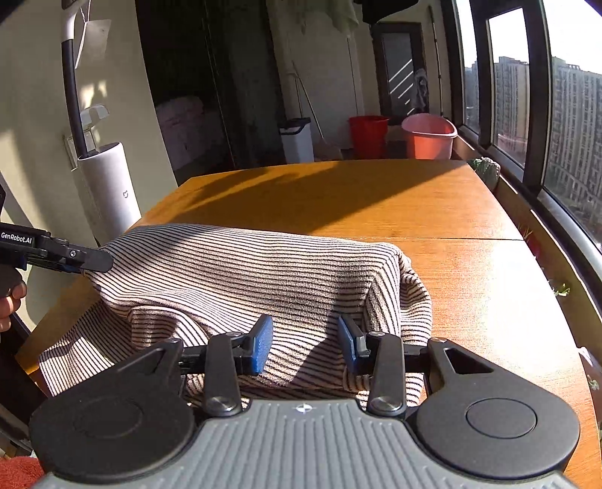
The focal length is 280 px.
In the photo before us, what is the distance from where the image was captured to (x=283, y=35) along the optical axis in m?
1.82

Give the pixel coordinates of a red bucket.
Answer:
(367, 135)

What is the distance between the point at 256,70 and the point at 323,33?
661 mm

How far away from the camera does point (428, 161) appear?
46.2cm

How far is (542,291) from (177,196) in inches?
23.40

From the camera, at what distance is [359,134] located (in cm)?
199.2

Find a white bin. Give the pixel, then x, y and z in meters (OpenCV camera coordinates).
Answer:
(297, 139), at (-0.061, -0.839, 1.891)

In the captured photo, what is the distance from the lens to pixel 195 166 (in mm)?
2079

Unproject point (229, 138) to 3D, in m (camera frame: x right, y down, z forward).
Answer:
(-0.485, -0.746, 1.610)

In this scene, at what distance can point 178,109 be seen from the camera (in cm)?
175.6

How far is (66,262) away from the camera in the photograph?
161mm

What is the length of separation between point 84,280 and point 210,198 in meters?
0.26

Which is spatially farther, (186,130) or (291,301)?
(186,130)

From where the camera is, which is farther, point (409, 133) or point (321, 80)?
point (321, 80)

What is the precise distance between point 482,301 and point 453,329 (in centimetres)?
4.2

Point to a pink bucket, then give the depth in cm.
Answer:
(429, 137), 161.1 cm

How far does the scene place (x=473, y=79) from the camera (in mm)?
1485

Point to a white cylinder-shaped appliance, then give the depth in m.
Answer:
(109, 184), 0.444 m

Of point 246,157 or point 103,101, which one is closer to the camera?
point 103,101

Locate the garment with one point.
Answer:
(245, 278)

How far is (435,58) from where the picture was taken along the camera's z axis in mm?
1699

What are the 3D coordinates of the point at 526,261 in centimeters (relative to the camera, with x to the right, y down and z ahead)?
(21.7, 0.5, 21.4)
